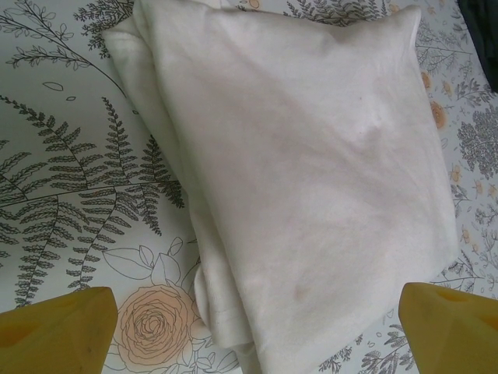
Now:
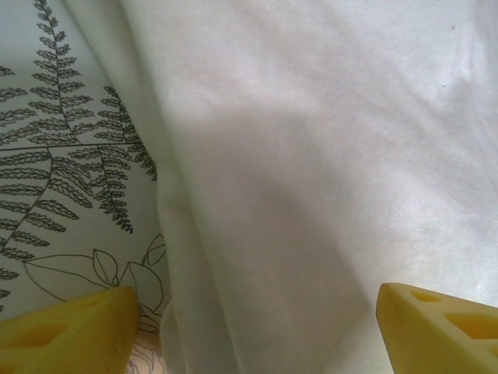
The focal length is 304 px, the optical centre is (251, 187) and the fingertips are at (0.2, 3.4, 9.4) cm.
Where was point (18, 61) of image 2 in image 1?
[98, 139]
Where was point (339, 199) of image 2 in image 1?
[293, 205]
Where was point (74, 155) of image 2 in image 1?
[128, 190]
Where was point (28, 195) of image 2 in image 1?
[104, 214]
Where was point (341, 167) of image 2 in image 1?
[292, 187]
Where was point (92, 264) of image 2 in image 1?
[139, 254]
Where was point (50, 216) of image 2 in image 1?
[116, 226]
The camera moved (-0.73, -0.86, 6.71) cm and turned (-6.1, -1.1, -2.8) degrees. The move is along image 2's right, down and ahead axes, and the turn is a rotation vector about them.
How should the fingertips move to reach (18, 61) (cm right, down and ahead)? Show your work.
In image 1: (98, 139)
Lens distortion: small
Without the rotation = (98, 139) rotated by (6.1, 1.1, 2.8) degrees = (105, 98)
Parallax in x = 105 − 18 = 87 px
Pixels from centre = 105 − 251 = -146 px
Depth = (focal length × move right − pixels from centre × move ahead) / parallax = (304 × (-0.73) − (-146) × 6.71) / 87 = (-221.92 − (-979.66)) / 87 = 757.74 / 87 = 8.7 cm
Right of the camera = (x − centre x) × depth / focal length = (18 − 251) × 8.7 / 304 = -6.7 cm
Down from the camera = (y − centre y) × depth / focal length = (61 − 187) × 8.7 / 304 = -3.6 cm
Offset = (right, down, depth) − fingertips = (-6.7, -3.6, 8.7) − (0.2, 3.4, 9.4) = (-6.9, -7.0, -0.7) cm
If I closed now, would that point be between the fingertips? no
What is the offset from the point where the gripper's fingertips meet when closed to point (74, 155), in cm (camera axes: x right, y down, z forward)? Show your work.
In image 1: (128, 190)
Lens distortion: small
Without the rotation = (128, 190) rotated by (6.1, 1.1, 2.8) degrees = (135, 152)
Parallax in x = 135 − 74 = 61 px
Pixels from centre = 135 − 251 = -116 px
Depth = (focal length × move right − pixels from centre × move ahead) / parallax = (304 × (-0.73) − (-116) × 6.71) / 61 = (-221.92 − (-778.36)) / 61 = 556.44 / 61 = 9.1 cm
Right of the camera = (x − centre x) × depth / focal length = (74 − 251) × 9.1 / 304 = -5.3 cm
Down from the camera = (y − centre y) × depth / focal length = (155 − 187) × 9.1 / 304 = -1.0 cm
Offset = (right, down, depth) − fingertips = (-5.3, -1.0, 9.1) − (0.2, 3.4, 9.4) = (-5.5, -4.4, -0.3) cm
If I closed now, would that point be between the fingertips? no
